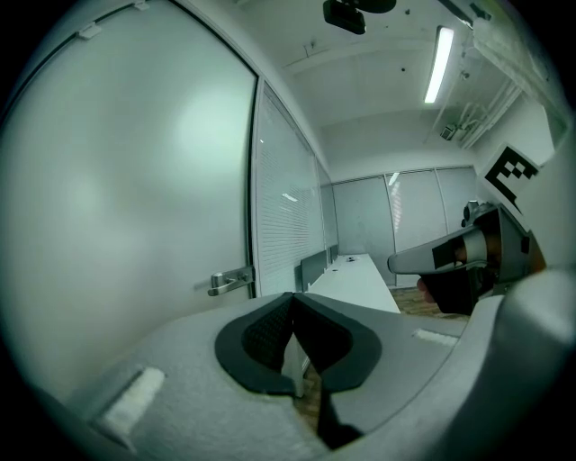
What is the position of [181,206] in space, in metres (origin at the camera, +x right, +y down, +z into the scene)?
(-0.299, -0.059, 0.315)

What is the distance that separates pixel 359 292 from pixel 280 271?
0.536m

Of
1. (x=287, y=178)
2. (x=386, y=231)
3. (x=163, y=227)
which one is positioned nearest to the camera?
(x=163, y=227)

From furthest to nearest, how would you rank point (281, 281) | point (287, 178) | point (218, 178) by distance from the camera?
point (287, 178) → point (281, 281) → point (218, 178)

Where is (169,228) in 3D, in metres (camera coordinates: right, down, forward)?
(-0.309, 0.001, 0.283)

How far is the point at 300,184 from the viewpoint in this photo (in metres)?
1.131

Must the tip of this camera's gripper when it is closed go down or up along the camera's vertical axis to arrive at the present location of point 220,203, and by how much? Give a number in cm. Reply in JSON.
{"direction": "up", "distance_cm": 13.8}

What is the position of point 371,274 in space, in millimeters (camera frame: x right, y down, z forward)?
(757, 429, 1116)

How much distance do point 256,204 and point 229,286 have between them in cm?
35.1

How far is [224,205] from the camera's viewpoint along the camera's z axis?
1.499 ft

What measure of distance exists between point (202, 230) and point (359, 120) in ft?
12.365

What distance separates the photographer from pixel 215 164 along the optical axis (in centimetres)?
42.4

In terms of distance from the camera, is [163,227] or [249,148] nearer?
[163,227]

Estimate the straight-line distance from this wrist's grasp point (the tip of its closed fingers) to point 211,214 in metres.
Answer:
0.407

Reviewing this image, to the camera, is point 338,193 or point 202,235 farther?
point 338,193

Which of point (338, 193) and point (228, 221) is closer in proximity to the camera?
point (228, 221)

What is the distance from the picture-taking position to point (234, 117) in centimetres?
49.8

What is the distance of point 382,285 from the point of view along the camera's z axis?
0.806 metres

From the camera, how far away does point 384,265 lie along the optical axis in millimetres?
2258

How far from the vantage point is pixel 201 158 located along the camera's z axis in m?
0.371

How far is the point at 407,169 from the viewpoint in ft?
6.726

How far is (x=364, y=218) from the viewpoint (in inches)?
98.04

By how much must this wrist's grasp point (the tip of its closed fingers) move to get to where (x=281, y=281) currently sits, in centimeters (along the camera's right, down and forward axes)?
(-5.5, 24.7, 62.1)

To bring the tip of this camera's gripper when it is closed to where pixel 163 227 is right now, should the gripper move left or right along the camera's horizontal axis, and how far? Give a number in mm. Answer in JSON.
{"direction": "left", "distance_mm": 324}

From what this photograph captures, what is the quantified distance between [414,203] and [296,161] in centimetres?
249.6

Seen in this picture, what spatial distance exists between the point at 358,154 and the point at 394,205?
1.299m

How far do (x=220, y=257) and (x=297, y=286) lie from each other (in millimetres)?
647
